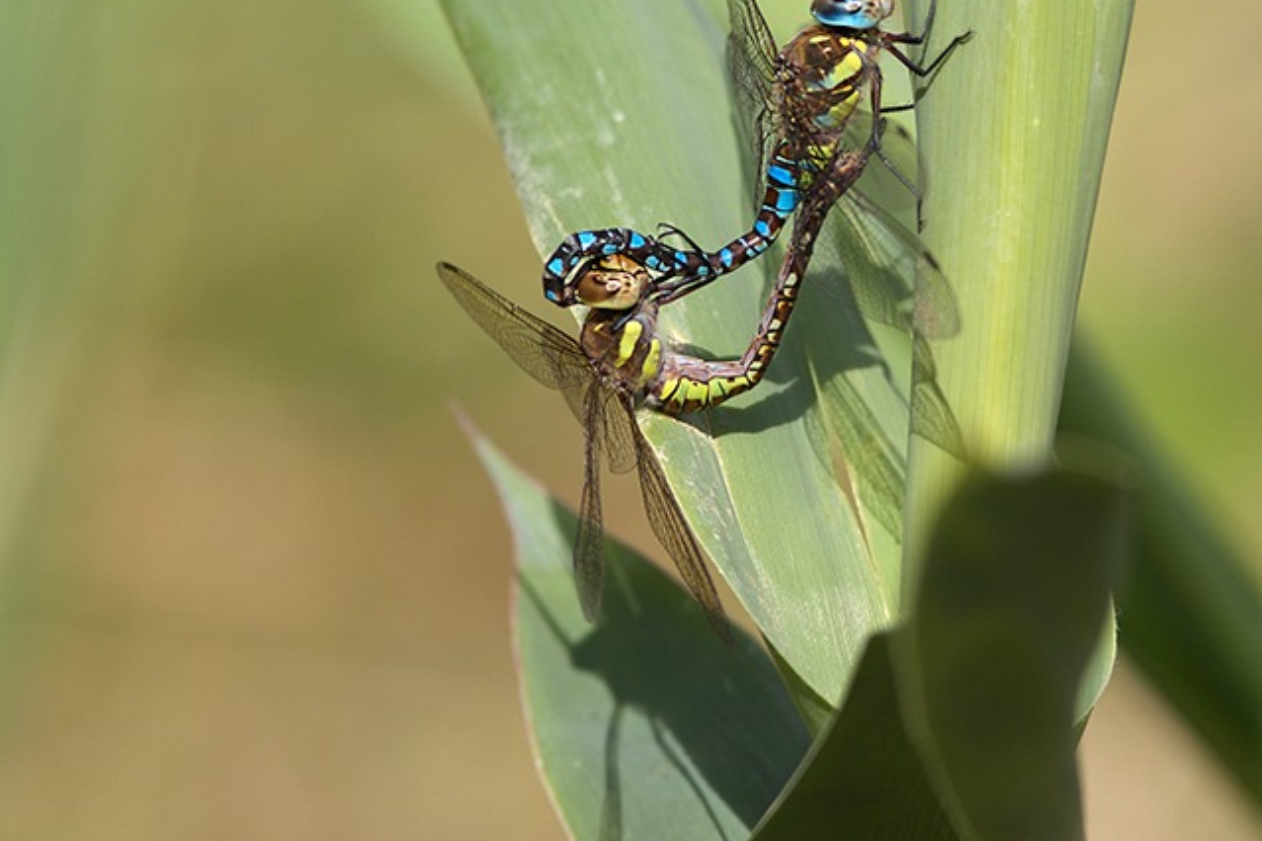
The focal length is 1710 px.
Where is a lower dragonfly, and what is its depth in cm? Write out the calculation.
Pixel: (640, 380)
Edges: (577, 597), (842, 154)
Apparent size = √((842 - 577)² + (597 - 154)²) = 516 px
Physical size ≈ 6.2 cm
Distance = focal length × physical size / apparent size = 1710 × 6.2 / 516 = 20.5 cm
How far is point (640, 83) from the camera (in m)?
0.178
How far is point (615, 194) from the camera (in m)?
0.173
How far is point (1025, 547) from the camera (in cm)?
11.3
